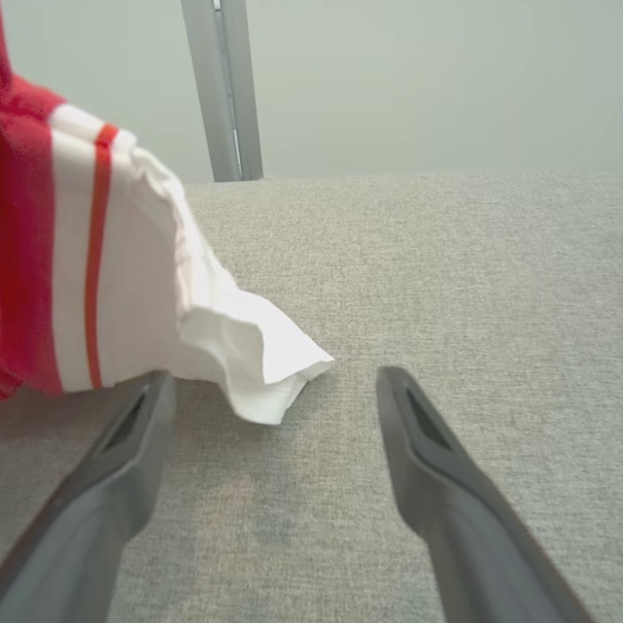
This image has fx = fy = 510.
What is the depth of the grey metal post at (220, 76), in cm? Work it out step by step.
True size ~ 6.9 cm
Endpoints: (195, 79), (252, 73)
Size in the image = sqrt((252 - 195)**2 + (79 - 73)**2) = 57 px
Distance from the camera = focal length * true size / size in the image = 510 * 6.9 / 57 = 61.7 cm
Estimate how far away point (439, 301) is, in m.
0.236
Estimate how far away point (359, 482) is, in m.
0.170
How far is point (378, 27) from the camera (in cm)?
54.3
